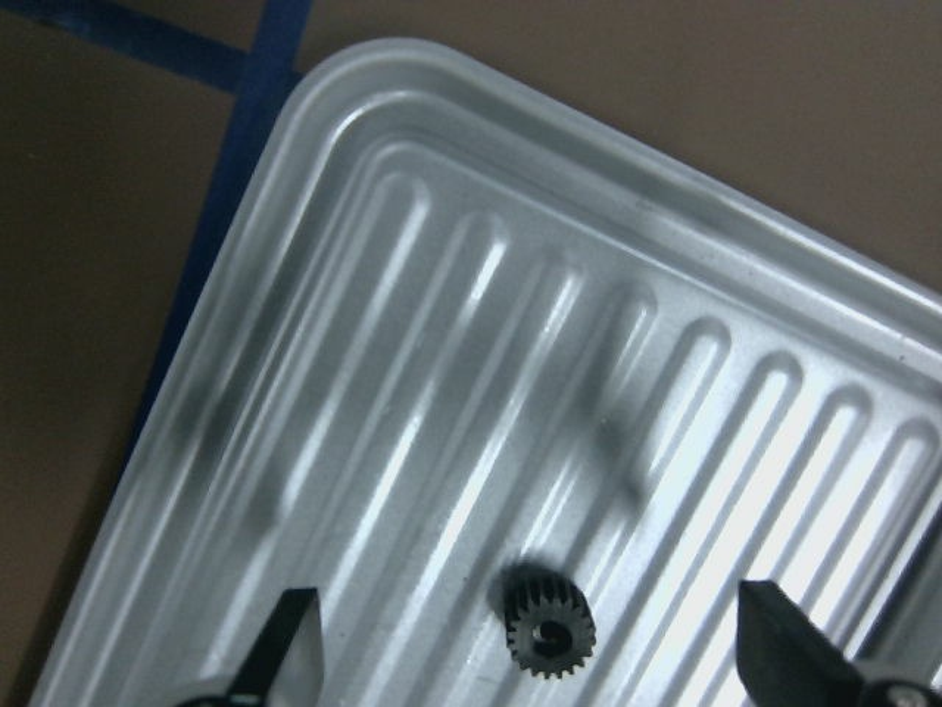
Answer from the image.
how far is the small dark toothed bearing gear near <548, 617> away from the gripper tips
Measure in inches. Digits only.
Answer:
0.4
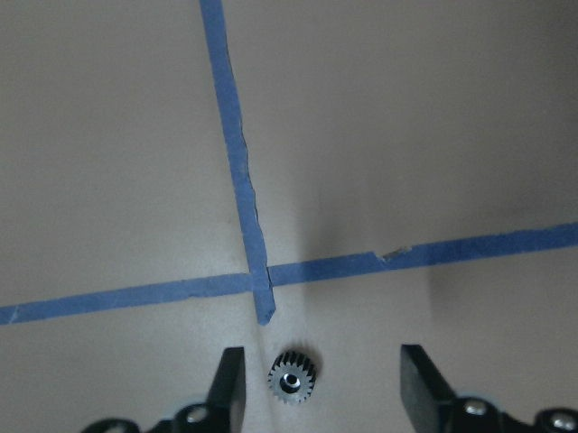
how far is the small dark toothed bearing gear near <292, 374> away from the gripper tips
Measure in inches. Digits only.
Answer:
1.8
